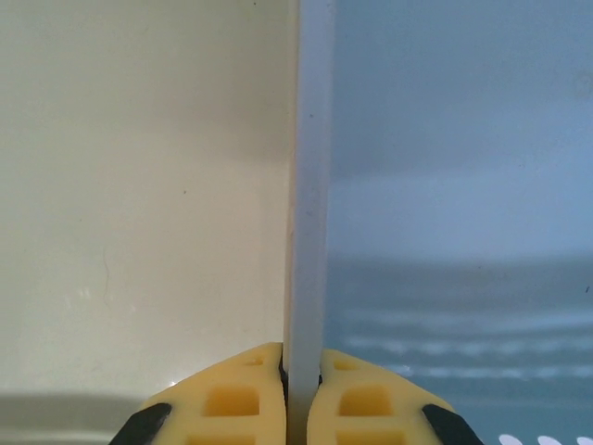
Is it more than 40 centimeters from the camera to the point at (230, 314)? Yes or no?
No
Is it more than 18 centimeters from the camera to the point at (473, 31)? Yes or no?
No
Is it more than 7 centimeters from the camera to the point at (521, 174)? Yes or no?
Yes
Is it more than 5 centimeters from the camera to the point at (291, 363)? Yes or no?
Yes
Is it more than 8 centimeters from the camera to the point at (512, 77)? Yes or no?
Yes
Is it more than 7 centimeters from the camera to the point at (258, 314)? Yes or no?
Yes
